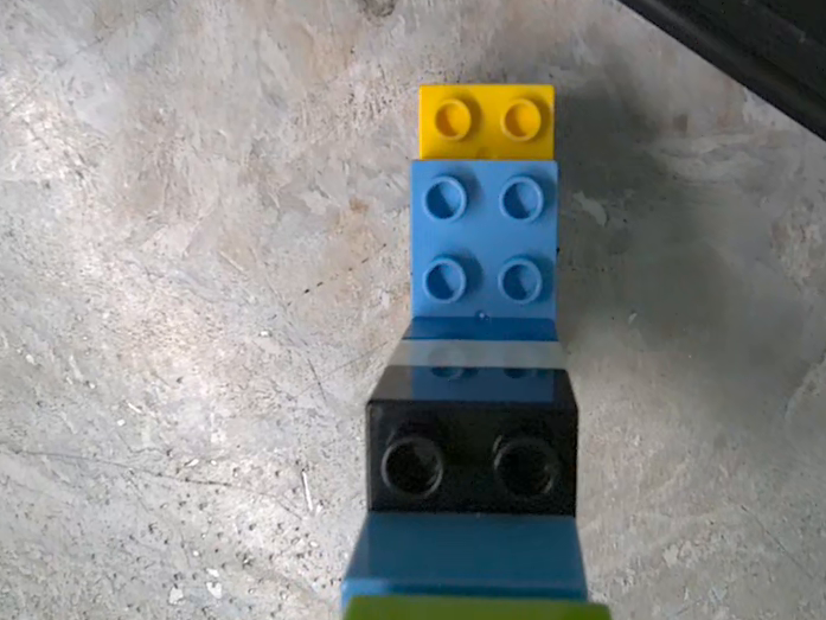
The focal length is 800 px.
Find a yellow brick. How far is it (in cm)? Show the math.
Position in the image: (479, 123)
Edge pixels: (420, 122), (554, 122)
Apparent size = 554 - 420 = 134 px
Actual size ≈ 2.8 cm
Depth = focal length · actual size / apparent size = 800 · 2.8 / 134 = 16.7 cm
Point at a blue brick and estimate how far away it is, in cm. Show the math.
Position in the image: (487, 222)
Edge pixels: (411, 240), (557, 240)
Apparent size = 557 - 411 = 146 px
Actual size ≈ 2.9 cm
Depth = focal length · actual size / apparent size = 800 · 2.9 / 146 = 15.9 cm
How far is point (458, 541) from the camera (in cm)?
11.8
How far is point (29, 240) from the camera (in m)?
0.23
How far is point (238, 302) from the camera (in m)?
0.24
